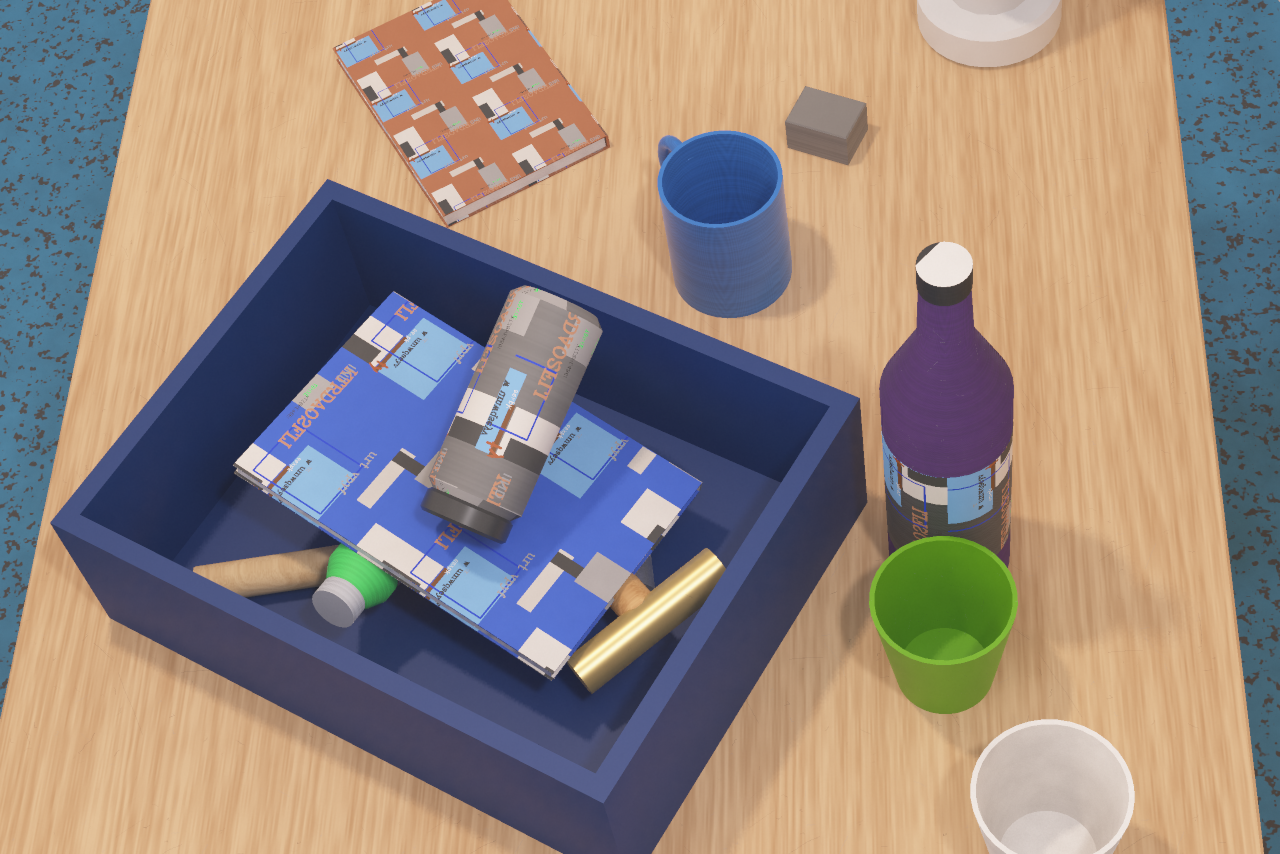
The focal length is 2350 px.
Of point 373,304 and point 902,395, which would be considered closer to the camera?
point 902,395

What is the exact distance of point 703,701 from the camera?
1.37m

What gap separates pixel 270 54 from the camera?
1.80 meters

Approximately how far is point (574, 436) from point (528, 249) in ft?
0.74

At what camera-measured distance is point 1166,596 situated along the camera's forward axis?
1451mm

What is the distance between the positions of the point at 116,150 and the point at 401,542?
4.627 feet

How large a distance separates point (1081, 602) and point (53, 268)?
4.974 ft

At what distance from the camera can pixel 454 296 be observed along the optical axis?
5.145 ft

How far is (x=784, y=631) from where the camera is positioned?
146.2 cm

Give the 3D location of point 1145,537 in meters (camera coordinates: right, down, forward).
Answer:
(0.318, 0.070, 1.476)

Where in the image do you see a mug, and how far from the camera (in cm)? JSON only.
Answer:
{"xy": [722, 194], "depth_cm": 162.3}

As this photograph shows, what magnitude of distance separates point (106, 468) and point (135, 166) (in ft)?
1.23

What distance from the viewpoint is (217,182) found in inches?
68.25

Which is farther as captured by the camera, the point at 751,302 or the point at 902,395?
the point at 751,302

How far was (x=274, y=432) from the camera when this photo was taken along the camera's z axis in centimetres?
146.4

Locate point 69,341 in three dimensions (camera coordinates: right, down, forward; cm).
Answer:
(-62.2, -9.3, 255.8)

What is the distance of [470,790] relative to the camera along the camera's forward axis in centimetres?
140.3

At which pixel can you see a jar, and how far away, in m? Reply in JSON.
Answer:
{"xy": [511, 412], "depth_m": 1.388}

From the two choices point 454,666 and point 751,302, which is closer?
point 454,666
